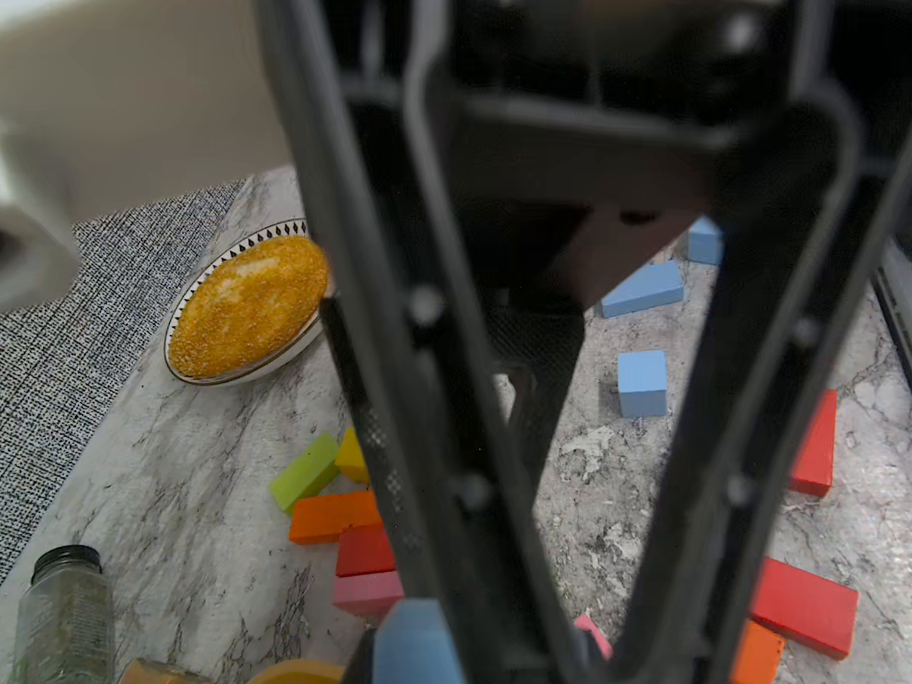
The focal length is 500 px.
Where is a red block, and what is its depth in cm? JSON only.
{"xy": [804, 605], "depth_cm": 24.2}
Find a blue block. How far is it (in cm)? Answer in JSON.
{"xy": [638, 367], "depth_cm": 32.5}
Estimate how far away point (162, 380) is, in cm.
52.2
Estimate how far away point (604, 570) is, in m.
0.293
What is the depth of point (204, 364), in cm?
44.6
